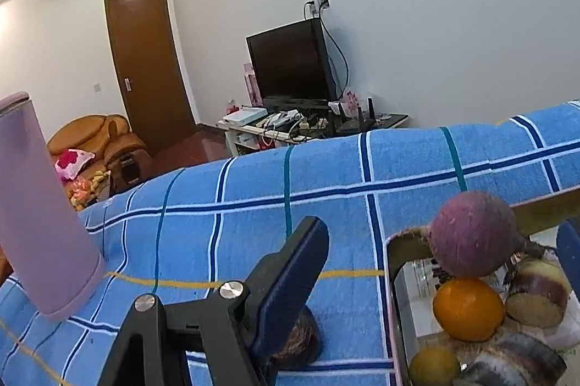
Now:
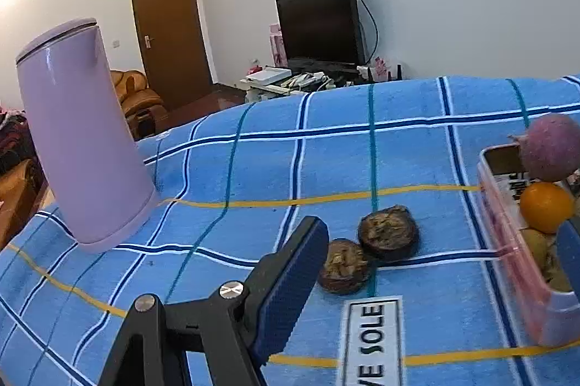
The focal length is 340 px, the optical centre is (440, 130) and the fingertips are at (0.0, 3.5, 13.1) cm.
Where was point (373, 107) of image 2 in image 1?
[289, 176]
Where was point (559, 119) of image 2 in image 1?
[476, 202]
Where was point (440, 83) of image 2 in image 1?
[360, 142]
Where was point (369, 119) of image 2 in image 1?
[285, 190]
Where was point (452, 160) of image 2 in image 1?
[372, 237]
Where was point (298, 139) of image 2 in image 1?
[217, 213]
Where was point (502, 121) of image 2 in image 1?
[431, 184]
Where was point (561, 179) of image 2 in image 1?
[485, 275]
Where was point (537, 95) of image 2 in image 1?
[477, 148]
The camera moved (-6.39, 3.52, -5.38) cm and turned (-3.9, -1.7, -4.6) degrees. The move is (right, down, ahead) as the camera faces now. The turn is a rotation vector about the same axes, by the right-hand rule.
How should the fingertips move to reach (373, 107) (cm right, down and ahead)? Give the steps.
Match in image 1: (289, 176)
Lens distortion: too large to triangulate
Depth by eye ≈ 35.0 cm
Right of the camera = (x - centre x) × depth / focal length = (373 - 440) × 35.0 / 340 = -6.9 cm
Down from the camera = (y - centre y) × depth / focal length = (107 - 130) × 35.0 / 340 = -2.4 cm
Offset = (right, down, depth) - fingertips = (-6.9, -2.4, 35.0) - (0.0, 3.5, 13.1) = (-6.9, -5.9, 21.9) cm
If I closed now, would that point be between the fingertips? no
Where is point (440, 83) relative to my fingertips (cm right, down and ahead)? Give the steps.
Match in image 1: (360, 142)
Lens distortion: small
Without the rotation = (360, 142) rotated by (3.9, 1.7, 4.6) degrees = (371, 113)
Parallax in x = 371 - 440 = -69 px
Pixels from centre = 371 - 440 = -69 px
Depth = (focal length × move right - pixels from centre × move ahead) / parallax = (340 × (-6.39) - (-69) × (-5.38)) / (-69) = (-2172.6 - 371.22) / (-69) = -2543.82 / (-69) = 36.9 cm
Right of the camera = (x - centre x) × depth / focal length = (440 - 440) × 36.9 / 340 = 0.0 cm
Down from the camera = (y - centre y) × depth / focal length = (83 - 130) × 36.9 / 340 = -5.1 cm
Offset = (right, down, depth) - fingertips = (0.0, -5.1, 36.9) - (0.0, 3.5, 13.1) = (0.0, -8.6, 23.8) cm
If I closed now, would that point be between the fingertips? no
